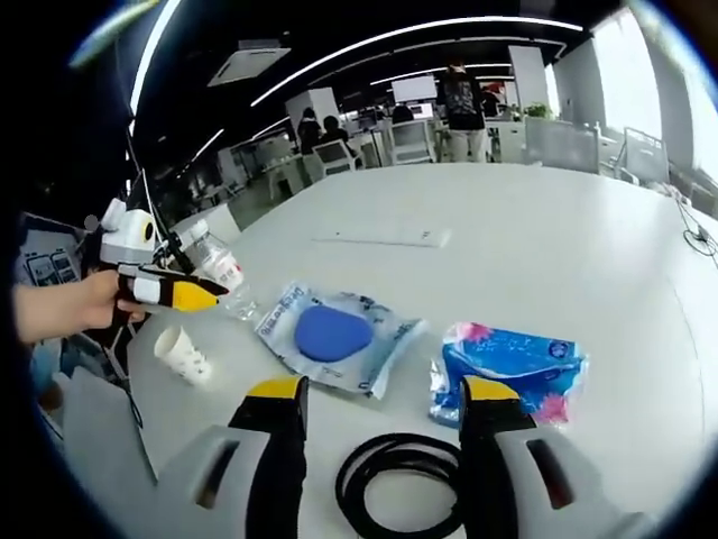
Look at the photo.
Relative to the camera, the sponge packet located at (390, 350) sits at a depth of 22 centimetres.
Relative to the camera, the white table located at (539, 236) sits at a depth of 34 centimetres.
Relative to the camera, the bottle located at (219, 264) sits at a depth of 29 centimetres.
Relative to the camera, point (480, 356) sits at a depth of 20 centimetres.
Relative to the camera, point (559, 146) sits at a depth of 114 centimetres.
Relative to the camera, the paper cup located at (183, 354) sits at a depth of 22 centimetres.
